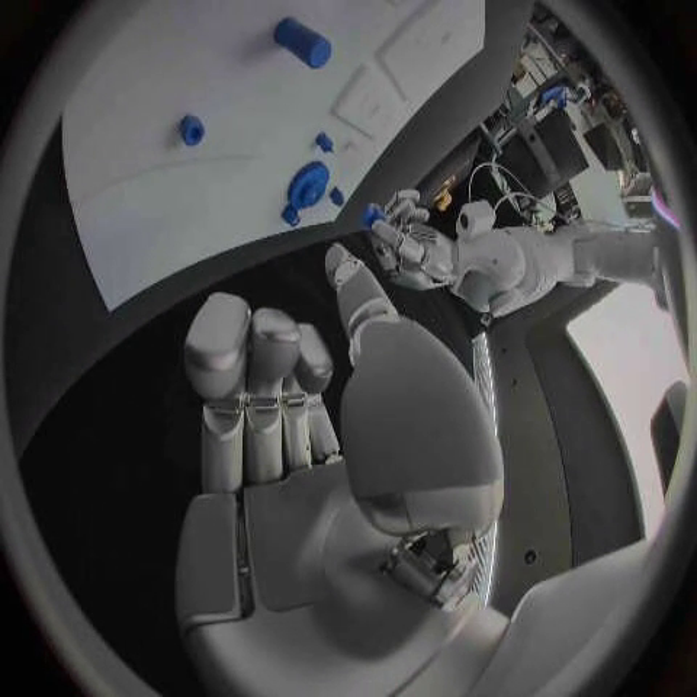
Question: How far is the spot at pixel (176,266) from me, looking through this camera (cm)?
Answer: 15.9cm

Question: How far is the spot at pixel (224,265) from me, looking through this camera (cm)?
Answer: 24.0cm

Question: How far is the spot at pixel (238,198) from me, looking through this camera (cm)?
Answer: 16.2cm

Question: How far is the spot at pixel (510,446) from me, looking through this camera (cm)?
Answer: 135.0cm

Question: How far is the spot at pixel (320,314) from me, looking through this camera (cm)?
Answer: 91.3cm

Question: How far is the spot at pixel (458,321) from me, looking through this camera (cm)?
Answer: 226.4cm

